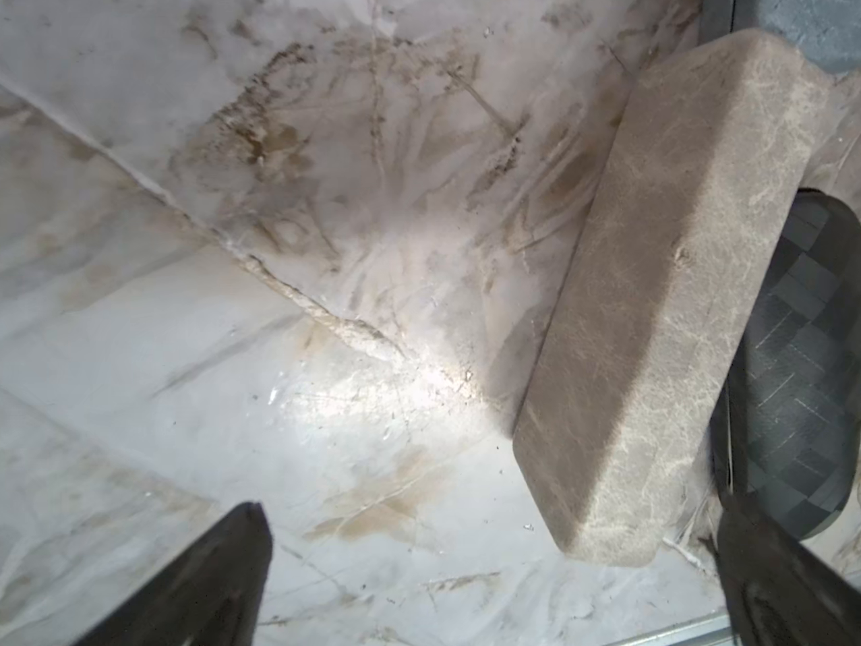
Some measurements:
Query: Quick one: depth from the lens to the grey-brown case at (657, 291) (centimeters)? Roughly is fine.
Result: approximately 13 centimetres
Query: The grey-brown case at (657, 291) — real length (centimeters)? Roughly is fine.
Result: approximately 15 centimetres
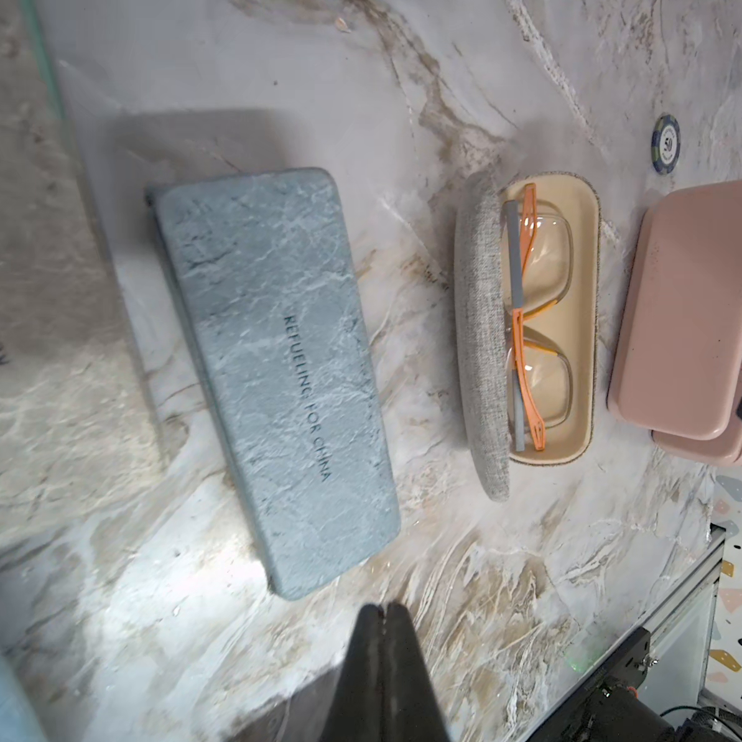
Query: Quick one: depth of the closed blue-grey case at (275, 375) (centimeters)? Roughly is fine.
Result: approximately 15 centimetres
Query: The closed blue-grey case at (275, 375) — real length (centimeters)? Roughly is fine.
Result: approximately 15 centimetres
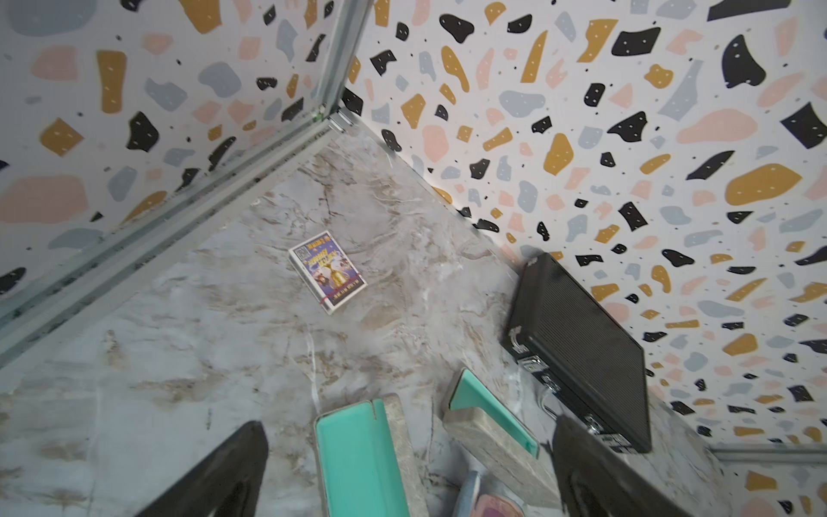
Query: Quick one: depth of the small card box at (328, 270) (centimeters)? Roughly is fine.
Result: approximately 36 centimetres
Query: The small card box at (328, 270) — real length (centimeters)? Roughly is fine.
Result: approximately 9 centimetres
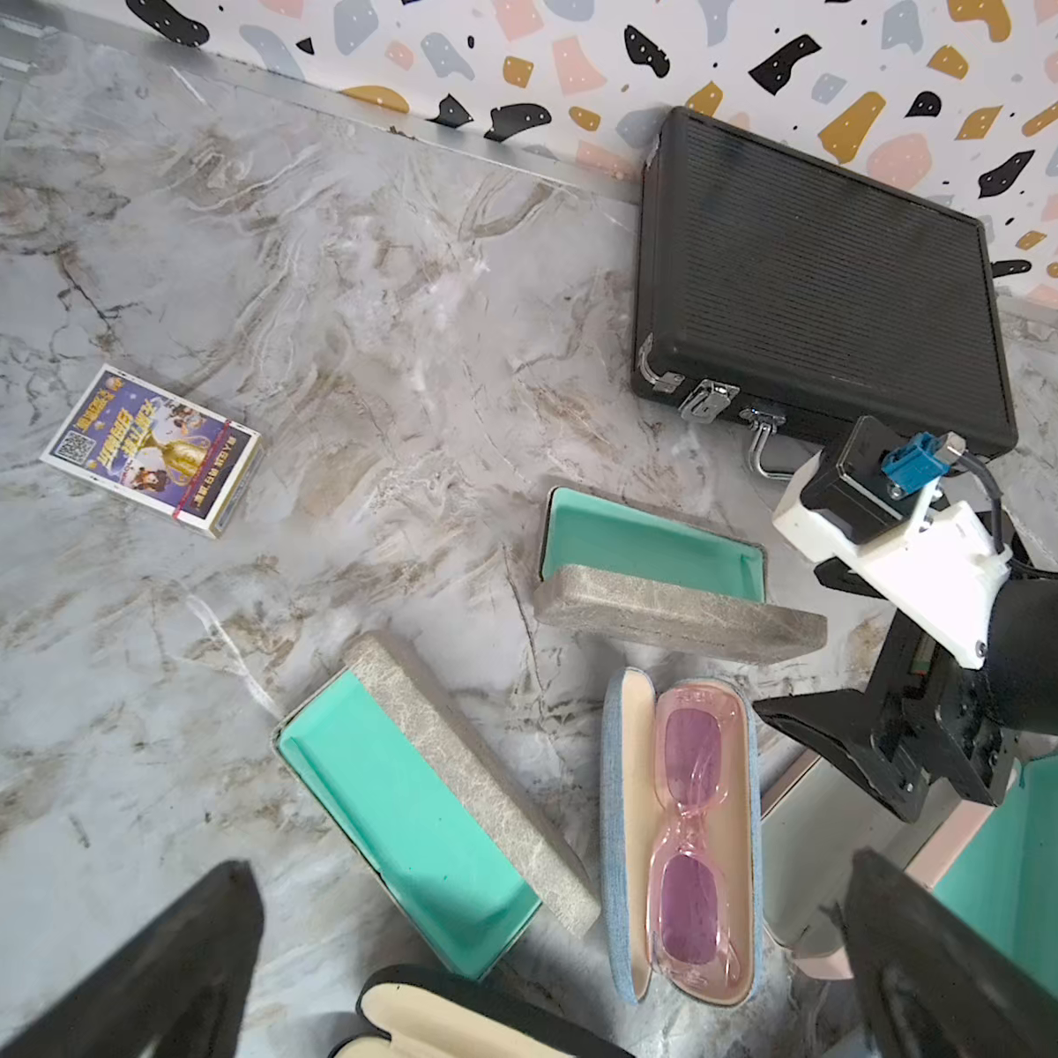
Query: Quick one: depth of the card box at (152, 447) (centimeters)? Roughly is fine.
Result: approximately 32 centimetres
